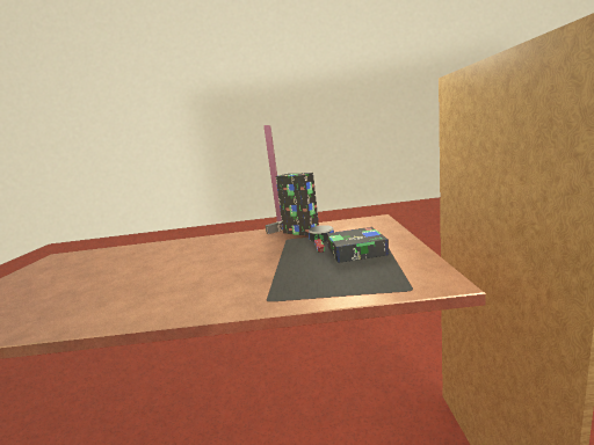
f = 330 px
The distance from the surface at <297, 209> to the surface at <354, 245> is 33.7 centimetres.
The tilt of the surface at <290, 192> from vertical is 0°.
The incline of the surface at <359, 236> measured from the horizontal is 1°.
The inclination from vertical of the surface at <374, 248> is 1°.
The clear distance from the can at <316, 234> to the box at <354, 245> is 5.8 centimetres.
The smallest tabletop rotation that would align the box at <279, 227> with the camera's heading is 61°.
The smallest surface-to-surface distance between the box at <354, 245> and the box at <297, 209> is 15.5 centimetres.
